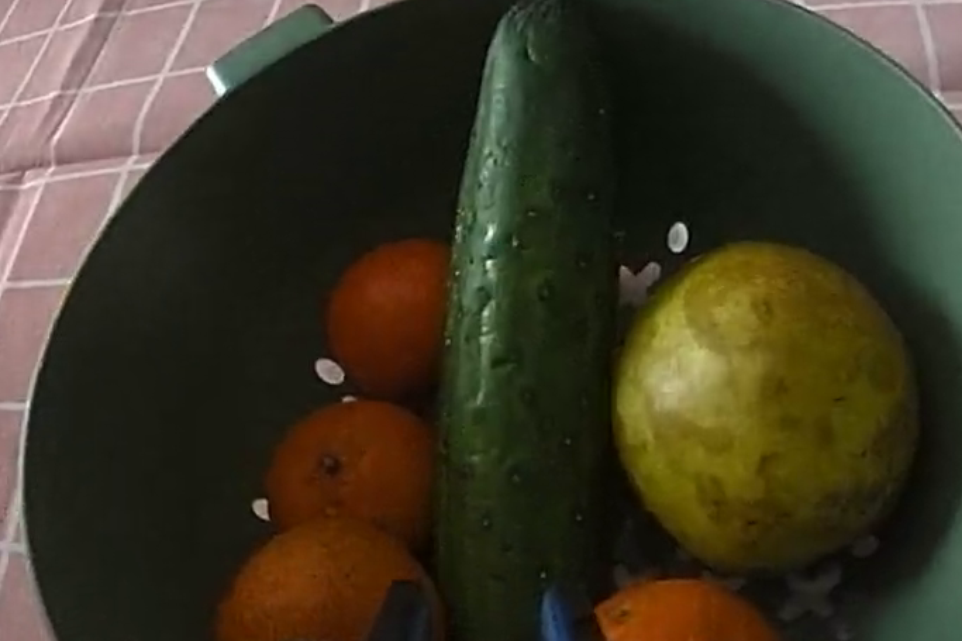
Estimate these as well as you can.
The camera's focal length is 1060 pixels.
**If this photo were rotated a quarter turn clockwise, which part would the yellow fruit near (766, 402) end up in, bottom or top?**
Bottom.

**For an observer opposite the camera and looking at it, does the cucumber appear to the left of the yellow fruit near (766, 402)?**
No.

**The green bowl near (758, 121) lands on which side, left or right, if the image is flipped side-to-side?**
Left.

